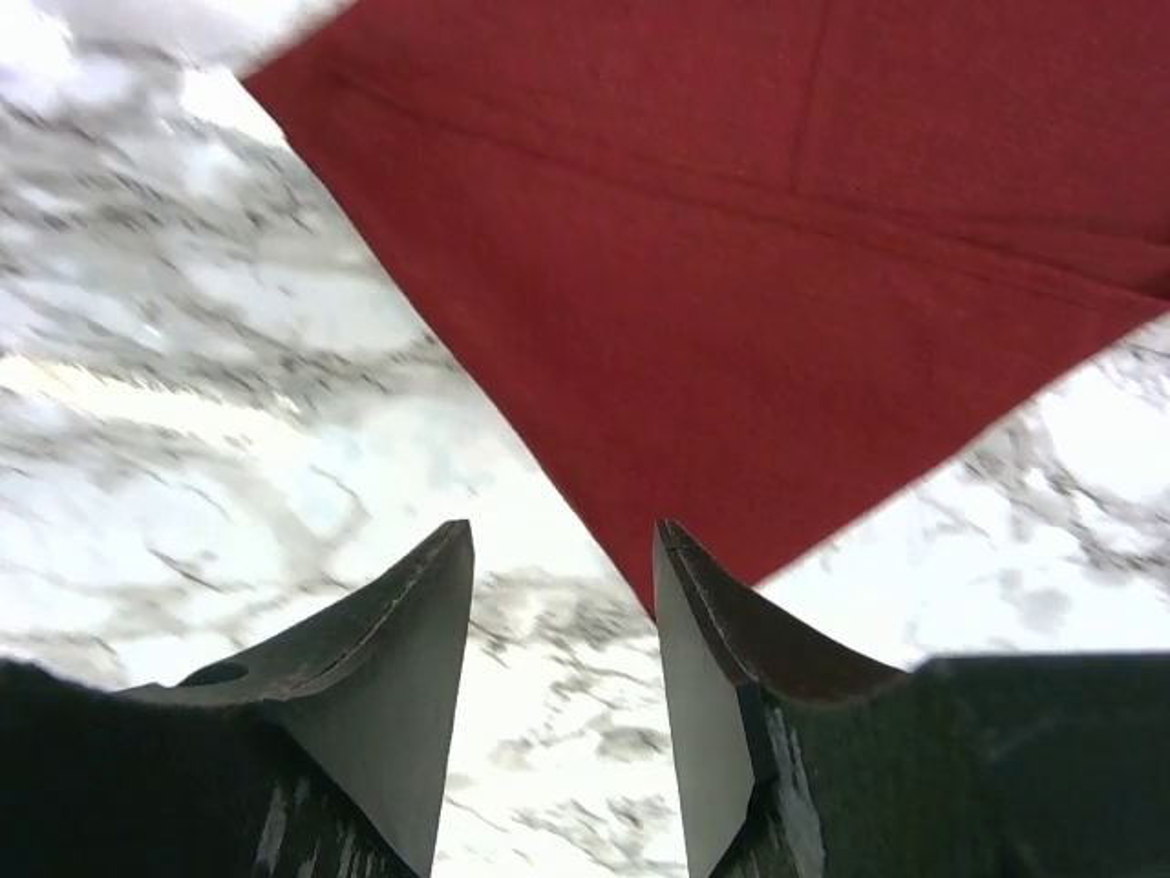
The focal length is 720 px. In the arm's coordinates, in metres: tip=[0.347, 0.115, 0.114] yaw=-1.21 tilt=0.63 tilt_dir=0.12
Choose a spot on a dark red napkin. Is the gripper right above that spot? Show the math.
Dark red napkin: pixel (750, 251)
Where the gripper would land: (525, 437)
Offset right in the image: about 0.076 m
Offset up in the image: about 0.057 m
Image right, in the arm's axes = (cos(yaw), sin(yaw)) = (cos(-1.21), sin(-1.21)) = (0.353, -0.936)
Image up, in the arm's axes = (-sin(yaw), cos(yaw)) = (0.936, 0.353)
Move = offset right * image right + offset up * image up = 0.076 * (0.353, -0.936) + 0.057 * (0.936, 0.353) = (0.080, -0.051) m
Target = tip + move = (0.347, 0.115) + (0.080, -0.051) = (0.427, 0.064) m
Distance to move = sqrt(0.080^2 + (-0.051)^2) = 0.095 m
Lined up (within 0.02 m)? 0.095 >= 0.02, so no
